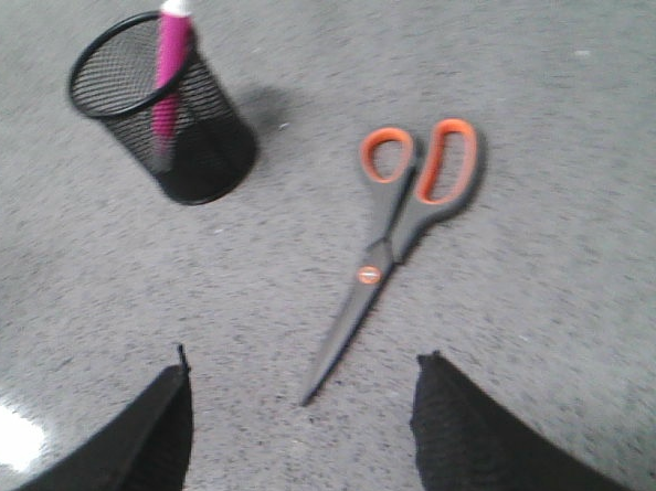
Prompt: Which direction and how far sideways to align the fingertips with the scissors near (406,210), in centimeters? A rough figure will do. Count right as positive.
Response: +6

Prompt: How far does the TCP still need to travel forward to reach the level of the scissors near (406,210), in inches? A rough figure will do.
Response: 8

